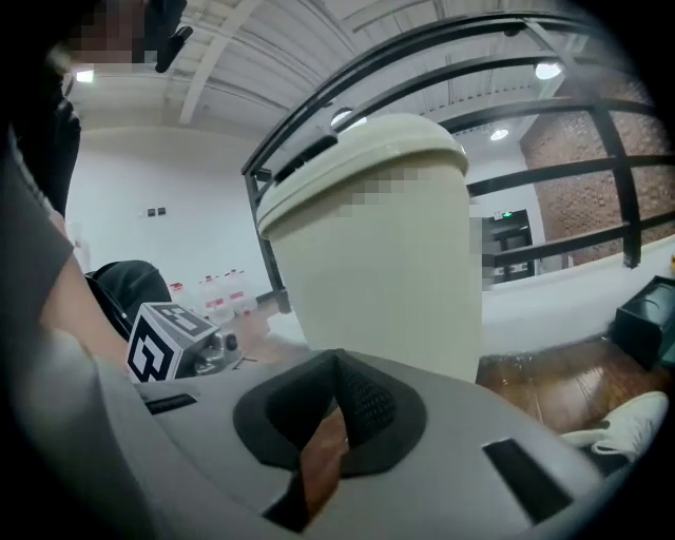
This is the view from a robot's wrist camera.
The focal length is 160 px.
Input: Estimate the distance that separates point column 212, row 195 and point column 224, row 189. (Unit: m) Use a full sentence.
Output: The actual distance between point column 212, row 195 and point column 224, row 189 is close to 0.22 m.
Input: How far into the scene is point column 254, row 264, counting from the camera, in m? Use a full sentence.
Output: From the viewpoint of this photo, point column 254, row 264 is 2.19 m away.
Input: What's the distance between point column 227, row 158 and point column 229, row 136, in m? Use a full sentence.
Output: From point column 227, row 158 to point column 229, row 136 it is 0.56 m.
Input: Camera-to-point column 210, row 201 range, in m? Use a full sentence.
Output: Point column 210, row 201 sits 1.81 m from the camera.
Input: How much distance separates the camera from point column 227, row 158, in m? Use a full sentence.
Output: Point column 227, row 158 sits 2.03 m from the camera.
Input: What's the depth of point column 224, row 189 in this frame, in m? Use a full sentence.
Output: The image puts point column 224, row 189 at a depth of 1.98 m.
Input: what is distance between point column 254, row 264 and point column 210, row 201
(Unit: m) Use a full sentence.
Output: In the real scene, point column 254, row 264 and point column 210, row 201 are separated by 1.12 m, point to point.
